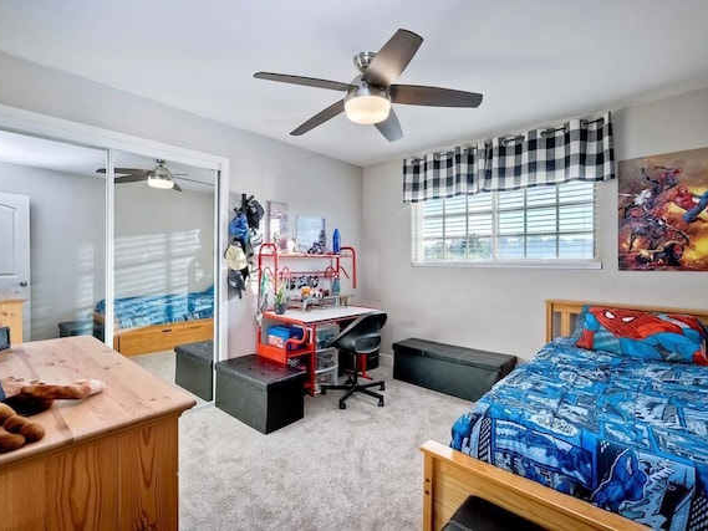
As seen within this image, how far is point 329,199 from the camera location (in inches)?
166

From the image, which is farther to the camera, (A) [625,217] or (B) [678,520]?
(A) [625,217]

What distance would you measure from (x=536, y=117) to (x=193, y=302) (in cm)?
343

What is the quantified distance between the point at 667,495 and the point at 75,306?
11.2 ft

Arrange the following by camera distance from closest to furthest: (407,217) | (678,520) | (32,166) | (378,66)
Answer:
(678,520) < (378,66) < (32,166) < (407,217)

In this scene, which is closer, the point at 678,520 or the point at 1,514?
the point at 1,514

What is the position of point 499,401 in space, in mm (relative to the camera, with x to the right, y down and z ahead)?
(674, 626, 1637)

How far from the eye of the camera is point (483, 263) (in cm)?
363

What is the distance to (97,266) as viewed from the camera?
2.68 metres

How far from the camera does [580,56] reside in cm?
212

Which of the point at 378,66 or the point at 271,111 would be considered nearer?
the point at 378,66

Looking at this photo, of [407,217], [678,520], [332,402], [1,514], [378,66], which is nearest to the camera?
[1,514]

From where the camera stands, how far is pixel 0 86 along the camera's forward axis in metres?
2.17

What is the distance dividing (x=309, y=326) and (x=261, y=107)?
1872mm

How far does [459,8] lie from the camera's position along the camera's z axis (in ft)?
5.67

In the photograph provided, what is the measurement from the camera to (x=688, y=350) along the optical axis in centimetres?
222

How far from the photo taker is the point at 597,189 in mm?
2969

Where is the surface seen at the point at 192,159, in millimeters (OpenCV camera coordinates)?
(-1361, -893, 3033)

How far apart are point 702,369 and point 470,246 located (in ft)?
6.72

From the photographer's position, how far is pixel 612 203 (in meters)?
2.88

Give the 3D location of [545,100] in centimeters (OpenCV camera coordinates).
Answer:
(147, -127, 270)

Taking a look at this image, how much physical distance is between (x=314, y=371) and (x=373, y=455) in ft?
3.66

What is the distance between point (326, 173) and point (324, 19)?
238cm
